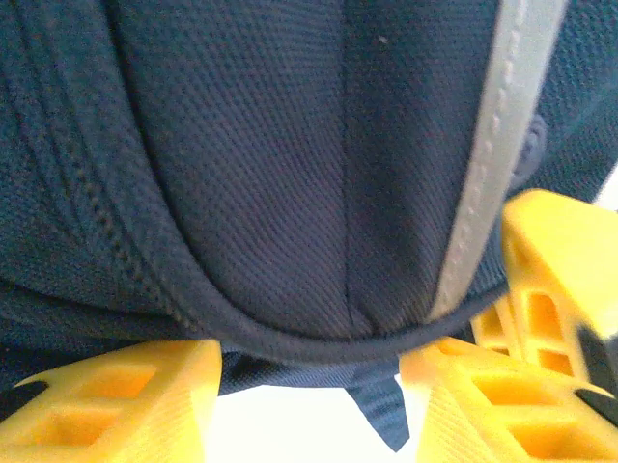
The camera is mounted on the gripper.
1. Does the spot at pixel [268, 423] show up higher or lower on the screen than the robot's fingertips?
lower
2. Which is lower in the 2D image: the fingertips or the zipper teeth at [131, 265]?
the fingertips
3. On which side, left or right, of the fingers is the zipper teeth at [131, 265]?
left
